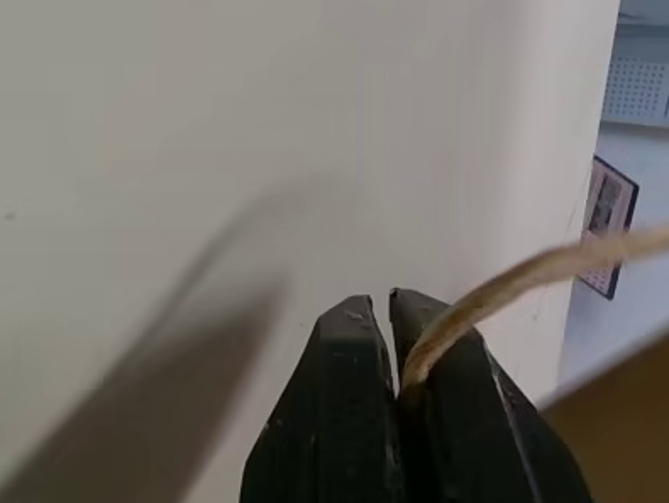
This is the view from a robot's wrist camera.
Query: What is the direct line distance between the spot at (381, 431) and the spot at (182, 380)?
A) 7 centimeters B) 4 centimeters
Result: B) 4 centimeters
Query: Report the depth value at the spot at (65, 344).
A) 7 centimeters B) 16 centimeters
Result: A) 7 centimeters
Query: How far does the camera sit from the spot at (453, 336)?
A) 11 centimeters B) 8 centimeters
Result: B) 8 centimeters
